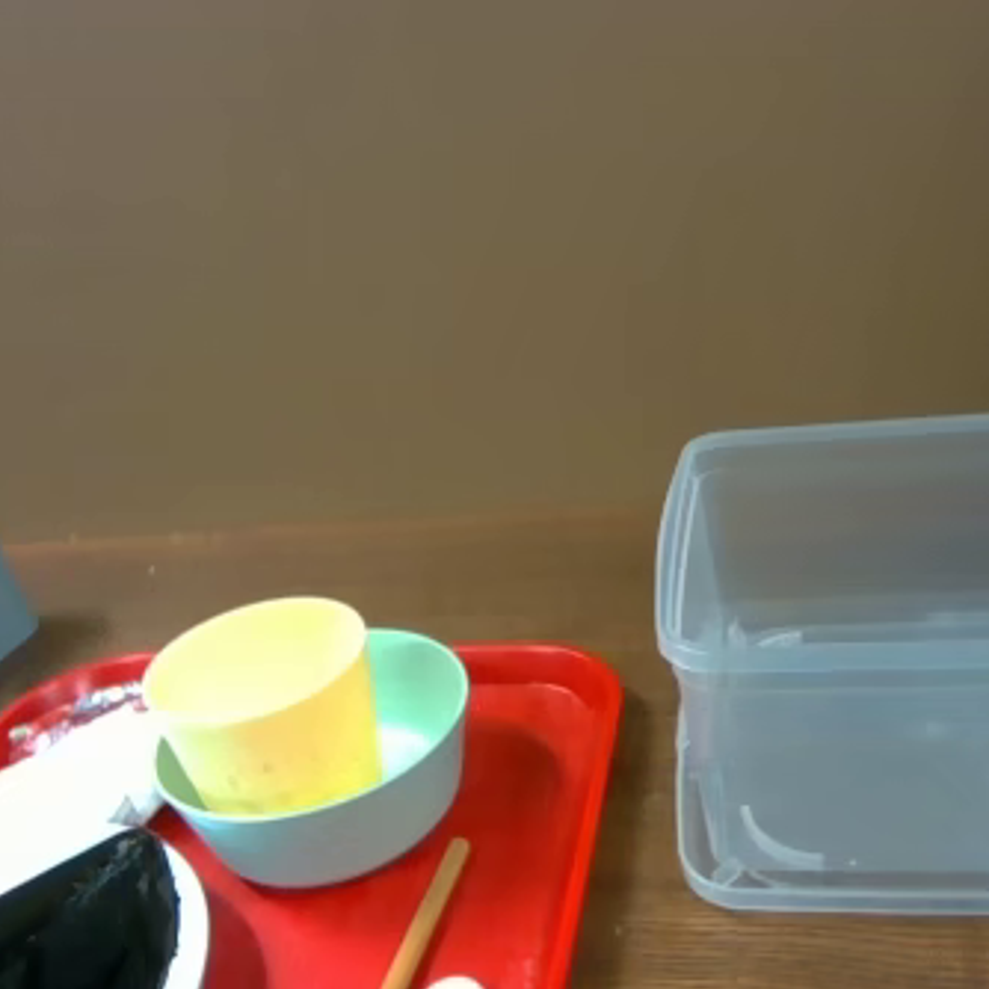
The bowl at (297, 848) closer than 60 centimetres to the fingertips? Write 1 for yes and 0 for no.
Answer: 1
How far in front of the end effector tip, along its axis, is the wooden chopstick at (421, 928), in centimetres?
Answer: Approximately 16.5 centimetres
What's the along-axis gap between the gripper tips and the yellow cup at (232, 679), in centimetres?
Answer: Approximately 21.3 centimetres
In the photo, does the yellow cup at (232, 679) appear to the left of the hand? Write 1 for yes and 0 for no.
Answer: 1
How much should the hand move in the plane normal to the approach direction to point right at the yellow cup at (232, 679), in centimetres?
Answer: Left: 14.3 centimetres, then down: 11.7 centimetres
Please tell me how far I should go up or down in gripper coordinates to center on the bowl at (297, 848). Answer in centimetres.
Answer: Down: 16.2 centimetres
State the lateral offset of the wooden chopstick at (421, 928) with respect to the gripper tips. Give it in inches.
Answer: Left: 2.8 inches
